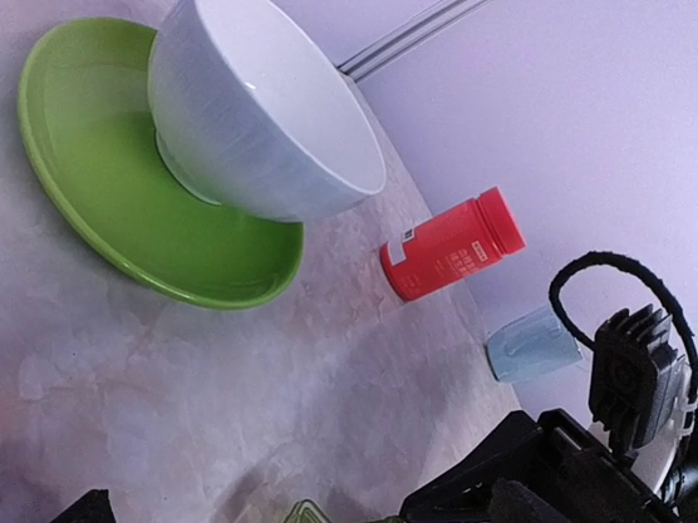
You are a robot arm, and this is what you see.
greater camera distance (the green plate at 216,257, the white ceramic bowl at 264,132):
The green plate
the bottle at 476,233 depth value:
29.9 centimetres
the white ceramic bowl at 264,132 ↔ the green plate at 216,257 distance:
6.6 centimetres
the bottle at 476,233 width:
5.0 centimetres
